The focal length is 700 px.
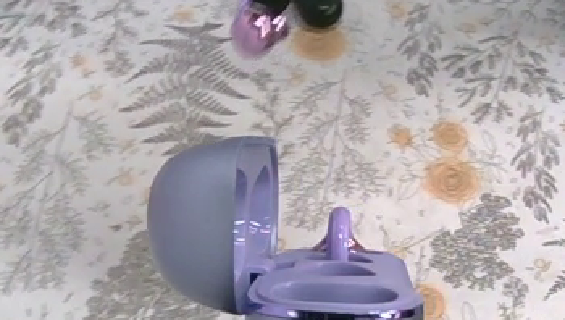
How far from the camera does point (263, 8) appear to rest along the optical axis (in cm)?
28.5

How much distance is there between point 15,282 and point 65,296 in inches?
1.49

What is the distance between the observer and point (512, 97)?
56.4 centimetres

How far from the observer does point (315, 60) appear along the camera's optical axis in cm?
59.5

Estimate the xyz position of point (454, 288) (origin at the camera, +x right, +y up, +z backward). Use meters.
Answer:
(0.119, -0.089, -0.467)

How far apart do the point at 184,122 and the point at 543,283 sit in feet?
0.978

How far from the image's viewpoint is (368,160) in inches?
21.00

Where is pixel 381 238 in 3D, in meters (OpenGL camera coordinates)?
(0.072, -0.056, -0.493)

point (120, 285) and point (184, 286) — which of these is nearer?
point (184, 286)

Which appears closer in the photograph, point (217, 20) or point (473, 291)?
point (473, 291)

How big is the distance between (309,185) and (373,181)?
4.8 centimetres

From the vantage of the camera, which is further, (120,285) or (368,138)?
(368,138)

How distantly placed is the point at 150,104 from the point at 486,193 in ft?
0.894

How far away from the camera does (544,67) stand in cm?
58.2

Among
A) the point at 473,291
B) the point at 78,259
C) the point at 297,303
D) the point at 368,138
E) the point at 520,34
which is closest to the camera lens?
the point at 297,303

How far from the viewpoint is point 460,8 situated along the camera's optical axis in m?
0.625

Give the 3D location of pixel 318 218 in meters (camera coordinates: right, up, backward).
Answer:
(0.027, -0.043, -0.504)

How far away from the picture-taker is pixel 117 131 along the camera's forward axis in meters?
0.560

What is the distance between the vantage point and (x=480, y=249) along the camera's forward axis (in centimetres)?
48.3

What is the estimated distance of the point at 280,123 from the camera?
0.558 metres

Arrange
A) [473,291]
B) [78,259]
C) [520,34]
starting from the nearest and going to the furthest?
[473,291] → [78,259] → [520,34]

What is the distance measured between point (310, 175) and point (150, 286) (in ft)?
0.469
